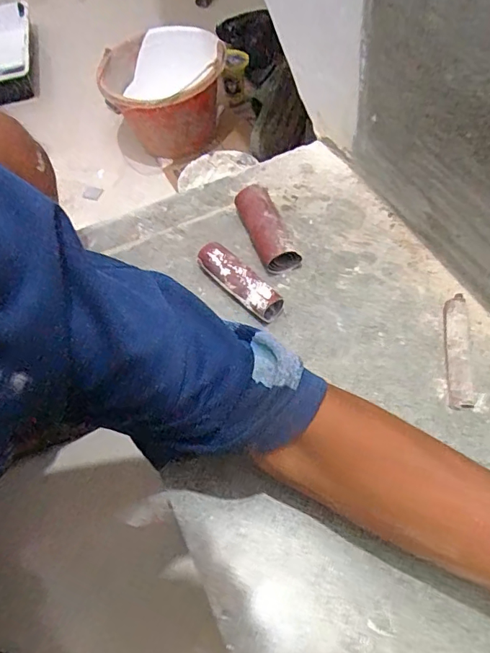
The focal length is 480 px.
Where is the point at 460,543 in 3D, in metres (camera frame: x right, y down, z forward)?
(0.113, 0.115, 0.252)

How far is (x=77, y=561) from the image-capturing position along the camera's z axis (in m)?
0.590

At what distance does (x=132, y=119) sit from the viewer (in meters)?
0.986

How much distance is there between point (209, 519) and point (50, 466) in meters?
0.372

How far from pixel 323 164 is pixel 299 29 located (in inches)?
6.05

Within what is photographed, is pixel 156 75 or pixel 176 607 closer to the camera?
pixel 176 607

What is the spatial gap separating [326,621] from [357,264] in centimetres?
30.7

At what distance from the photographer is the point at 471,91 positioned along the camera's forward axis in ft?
1.165

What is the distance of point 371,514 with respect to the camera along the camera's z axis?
27.8 centimetres

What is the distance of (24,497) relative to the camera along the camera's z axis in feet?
2.005

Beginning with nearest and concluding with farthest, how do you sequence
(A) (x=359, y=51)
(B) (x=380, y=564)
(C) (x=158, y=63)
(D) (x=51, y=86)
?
(B) (x=380, y=564) → (A) (x=359, y=51) → (C) (x=158, y=63) → (D) (x=51, y=86)

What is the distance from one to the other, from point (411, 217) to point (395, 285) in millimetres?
81

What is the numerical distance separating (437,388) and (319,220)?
0.709 ft

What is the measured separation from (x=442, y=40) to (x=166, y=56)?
77.4cm

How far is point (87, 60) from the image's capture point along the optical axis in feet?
5.672

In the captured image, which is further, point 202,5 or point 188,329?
point 202,5

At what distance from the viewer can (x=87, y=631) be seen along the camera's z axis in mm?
549

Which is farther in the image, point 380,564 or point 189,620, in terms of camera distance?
point 189,620

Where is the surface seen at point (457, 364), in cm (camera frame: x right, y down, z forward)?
(17.7, 3.1, 39.7)

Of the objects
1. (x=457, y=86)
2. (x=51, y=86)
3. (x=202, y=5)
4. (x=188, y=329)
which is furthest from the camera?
(x=51, y=86)

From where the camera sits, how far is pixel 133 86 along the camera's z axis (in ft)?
3.372

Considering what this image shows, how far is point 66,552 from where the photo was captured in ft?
1.946

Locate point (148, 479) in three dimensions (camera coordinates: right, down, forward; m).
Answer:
(-0.129, 0.205, 0.642)
